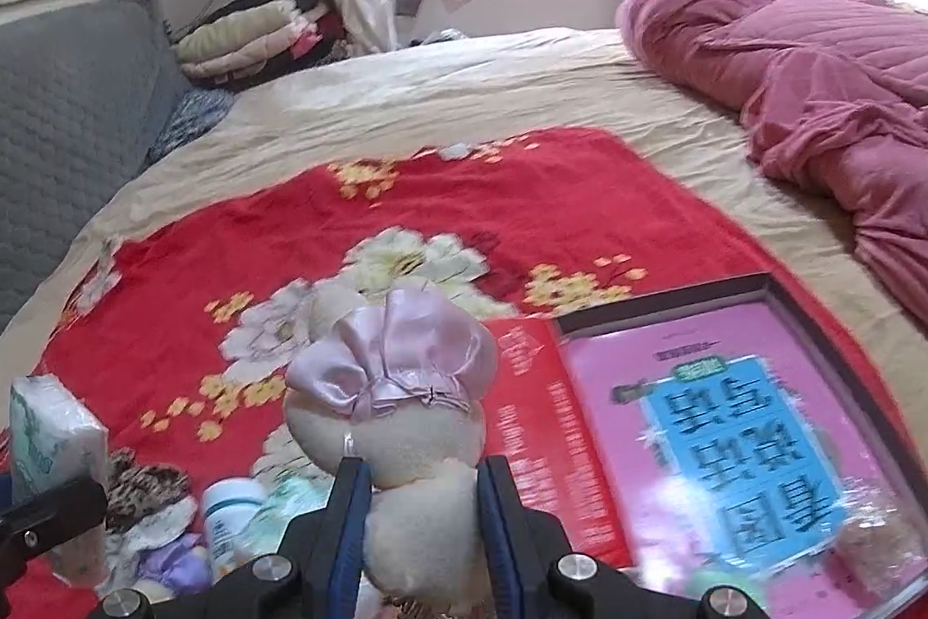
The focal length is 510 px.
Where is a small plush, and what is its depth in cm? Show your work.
Position in the image: (392, 380)
Edges: (300, 445), (482, 450)
Apparent span = √((482 − 300)² + (450 − 445)²) = 182 px
Actual span ≈ 4.8 cm
Depth = focal length × actual span / apparent span = 510 × 4.8 / 182 = 13.5 cm
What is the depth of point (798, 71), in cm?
51.2
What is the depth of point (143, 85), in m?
1.262
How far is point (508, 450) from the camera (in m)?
0.242
